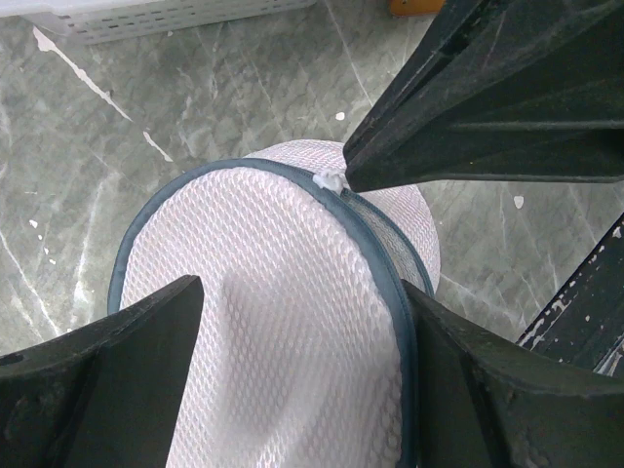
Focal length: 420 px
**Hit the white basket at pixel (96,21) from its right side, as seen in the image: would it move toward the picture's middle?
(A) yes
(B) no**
(B) no

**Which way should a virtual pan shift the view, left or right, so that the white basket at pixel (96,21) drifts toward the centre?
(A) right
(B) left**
(B) left

